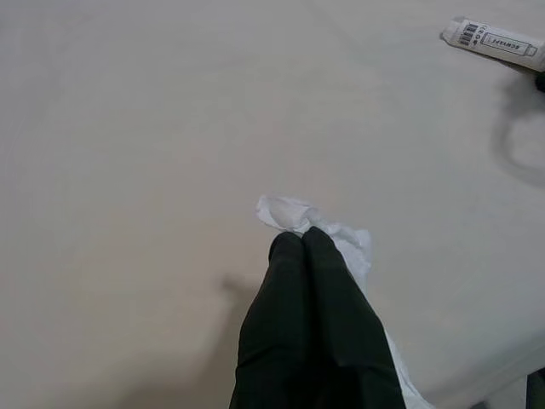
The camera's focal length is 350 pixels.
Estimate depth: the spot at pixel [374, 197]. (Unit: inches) 7.8 in.
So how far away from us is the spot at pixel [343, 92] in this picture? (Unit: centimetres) 24.9 cm.
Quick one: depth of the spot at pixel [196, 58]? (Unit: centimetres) 27.3 cm.
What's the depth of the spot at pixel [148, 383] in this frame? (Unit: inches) 5.7 in.
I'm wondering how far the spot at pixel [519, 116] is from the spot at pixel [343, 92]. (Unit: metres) 0.120 m.
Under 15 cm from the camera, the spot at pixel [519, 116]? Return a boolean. False
